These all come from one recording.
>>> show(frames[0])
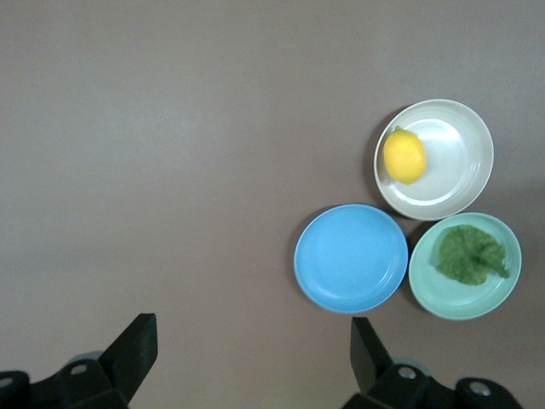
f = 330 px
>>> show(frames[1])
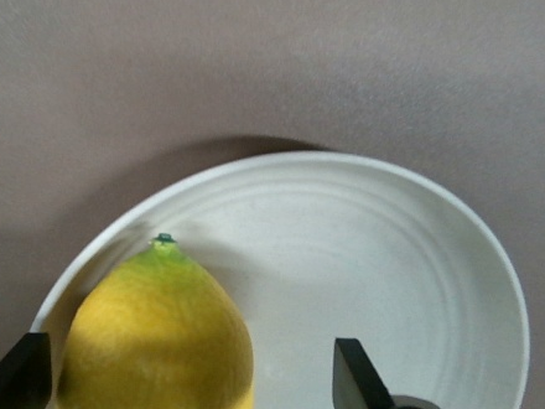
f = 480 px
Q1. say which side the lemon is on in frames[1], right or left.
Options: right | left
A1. left

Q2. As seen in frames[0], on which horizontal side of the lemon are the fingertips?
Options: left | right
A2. left

